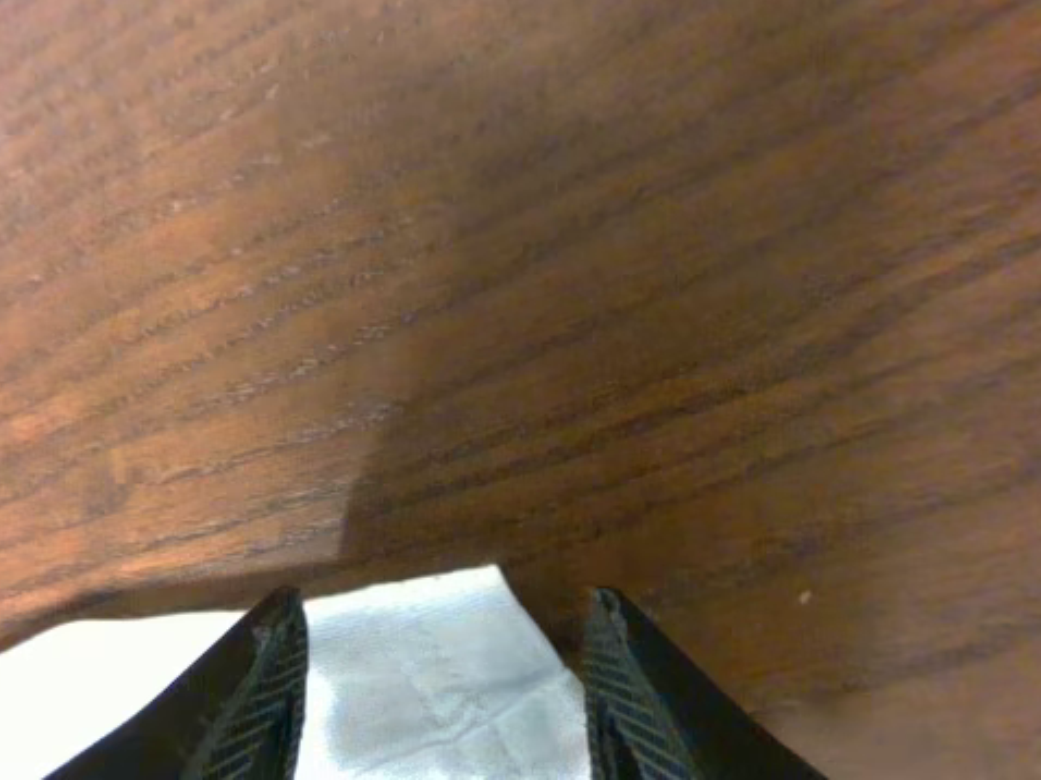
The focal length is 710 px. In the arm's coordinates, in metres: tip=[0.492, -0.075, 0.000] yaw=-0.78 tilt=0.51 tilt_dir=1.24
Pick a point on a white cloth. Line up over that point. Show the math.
White cloth: pixel (445, 693)
Spot straight below the gripper: (461, 622)
Error right in the image: about -0.002 m
Error up in the image: about -0.011 m
Image right, in the arm's axes = (cos(yaw), sin(yaw)) = (cos(-0.78), sin(-0.78)) = (0.711, -0.703)
Image up, in the arm's axes = (-sin(yaw), cos(yaw)) = (0.703, 0.711)
Move = error right * image right + error up * image up = -0.002 * (0.711, -0.703) + (-0.011) * (0.703, 0.711) = (-0.009, -0.006) m
New position = tip + move = (0.492, -0.075) + (-0.009, -0.006) = (0.483, -0.081) m
Length of the move = sqrt((-0.009)^2 + (-0.006)^2) = 0.011 m
Lined up already (within 0.02 m)? 0.011 < 0.02, so yes
